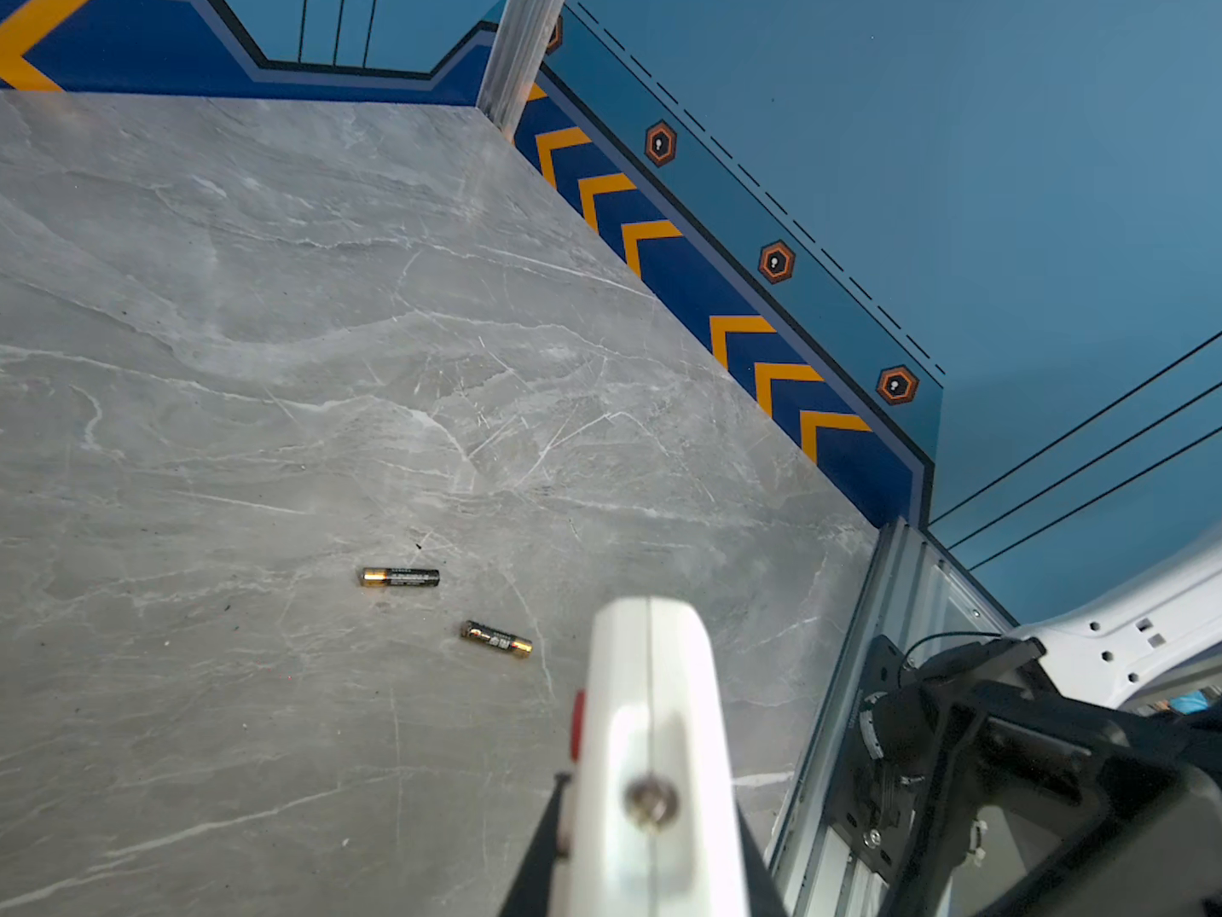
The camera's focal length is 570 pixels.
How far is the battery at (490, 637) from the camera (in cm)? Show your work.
Real size ≈ 4.5 cm
Edge pixels: (461, 626), (531, 652)
Size in the image = sqrt((531 - 461)^2 + (652 - 626)^2) = 75 px
Depth = focal length * real size / size in the image = 570 * 4.5 / 75 = 34.2 cm
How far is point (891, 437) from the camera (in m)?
0.698
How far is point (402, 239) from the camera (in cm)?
51.6
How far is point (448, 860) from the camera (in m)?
0.287
